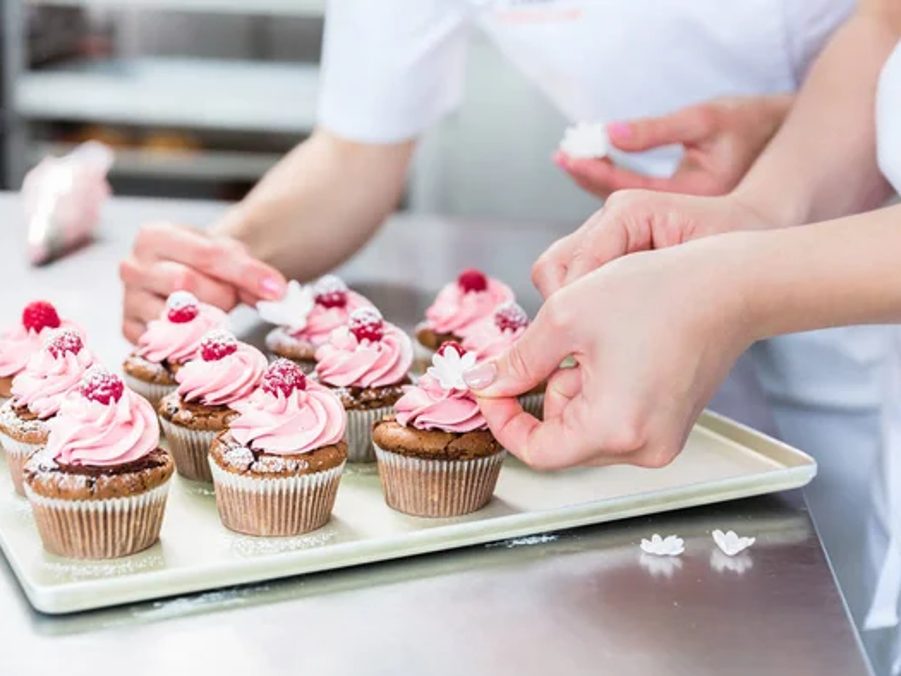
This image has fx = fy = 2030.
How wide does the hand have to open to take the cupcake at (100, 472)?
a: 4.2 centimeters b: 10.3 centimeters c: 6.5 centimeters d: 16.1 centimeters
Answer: c
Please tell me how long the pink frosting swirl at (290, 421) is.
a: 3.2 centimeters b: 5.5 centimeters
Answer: b
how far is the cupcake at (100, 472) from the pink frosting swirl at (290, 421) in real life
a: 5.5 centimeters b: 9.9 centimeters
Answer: b
